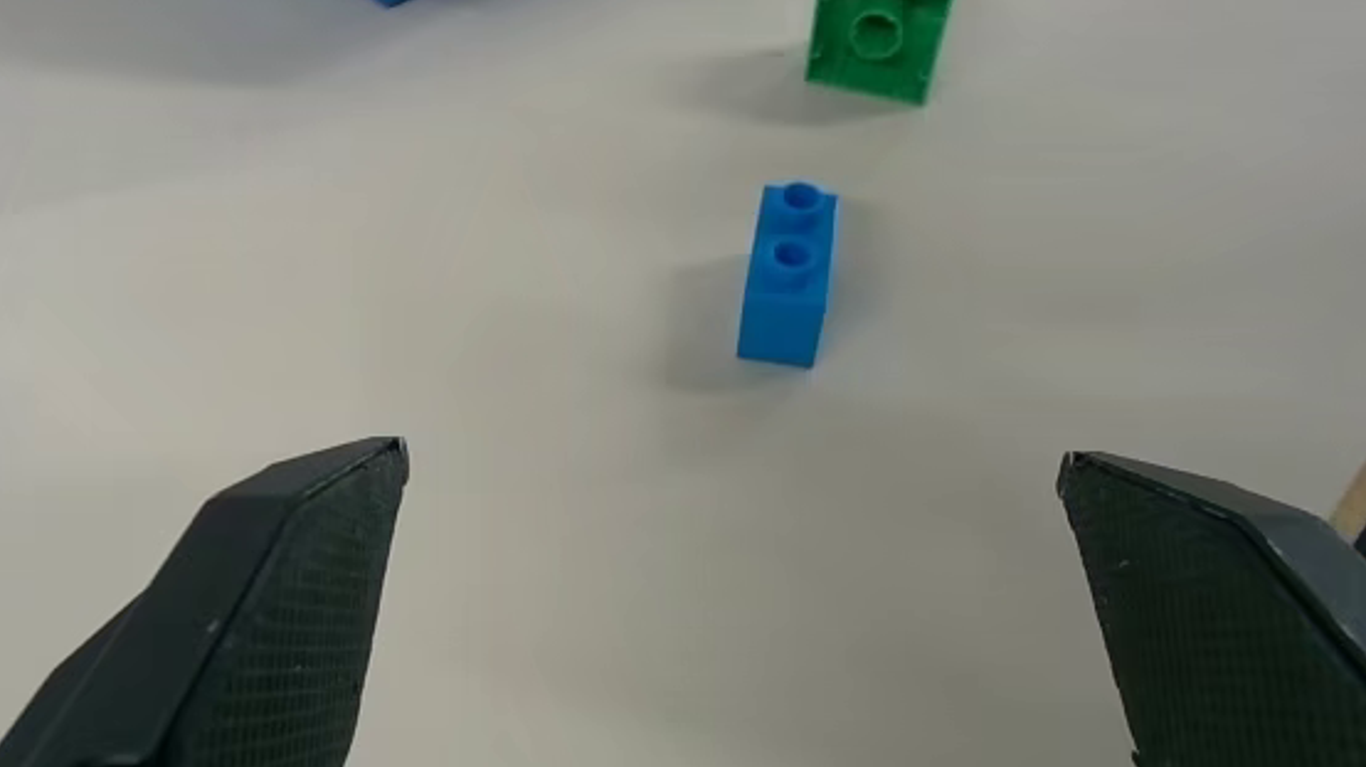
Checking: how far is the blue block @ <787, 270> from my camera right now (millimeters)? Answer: 181
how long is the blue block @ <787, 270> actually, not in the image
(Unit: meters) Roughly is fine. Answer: 0.04
